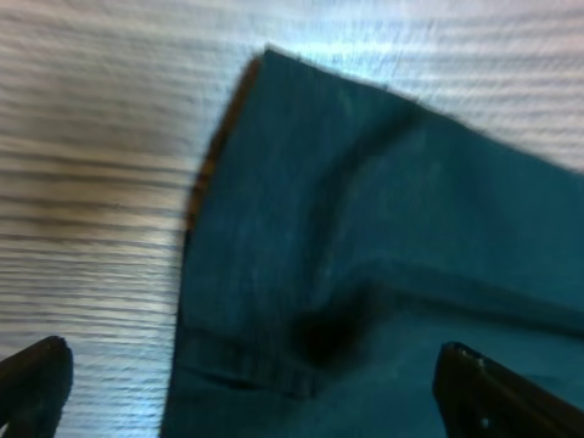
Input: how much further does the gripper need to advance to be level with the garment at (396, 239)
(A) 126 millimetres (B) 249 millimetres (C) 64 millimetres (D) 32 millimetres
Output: (C) 64 millimetres
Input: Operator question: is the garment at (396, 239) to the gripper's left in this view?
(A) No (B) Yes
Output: (A) No
